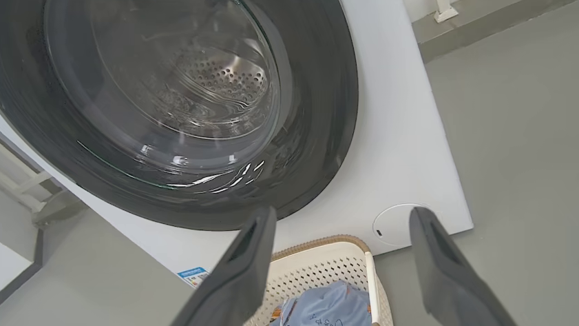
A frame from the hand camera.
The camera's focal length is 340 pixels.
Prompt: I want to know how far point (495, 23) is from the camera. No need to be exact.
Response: ~954 mm

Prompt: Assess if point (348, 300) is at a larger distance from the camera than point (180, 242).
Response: no

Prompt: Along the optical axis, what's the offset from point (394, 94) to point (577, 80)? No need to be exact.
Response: ~258 mm

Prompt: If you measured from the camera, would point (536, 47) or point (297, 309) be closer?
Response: point (297, 309)

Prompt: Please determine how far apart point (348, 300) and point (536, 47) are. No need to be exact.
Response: ~826 mm

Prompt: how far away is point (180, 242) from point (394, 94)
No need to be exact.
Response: ~456 mm

